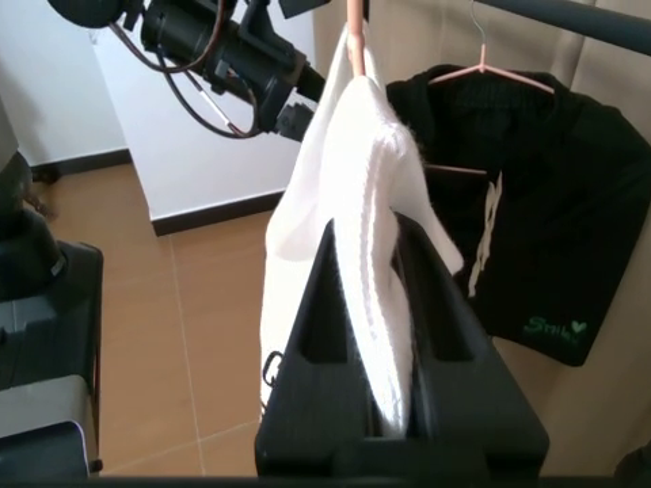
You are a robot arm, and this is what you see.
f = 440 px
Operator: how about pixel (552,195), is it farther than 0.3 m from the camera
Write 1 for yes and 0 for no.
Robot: 1
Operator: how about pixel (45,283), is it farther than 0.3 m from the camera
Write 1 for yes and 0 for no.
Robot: 1
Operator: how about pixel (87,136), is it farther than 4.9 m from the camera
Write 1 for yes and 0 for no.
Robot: 0
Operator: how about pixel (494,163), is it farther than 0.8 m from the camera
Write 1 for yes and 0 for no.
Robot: 0
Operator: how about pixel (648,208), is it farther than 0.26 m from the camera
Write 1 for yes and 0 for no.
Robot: 1
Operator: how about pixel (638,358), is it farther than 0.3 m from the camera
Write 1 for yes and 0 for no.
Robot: 1
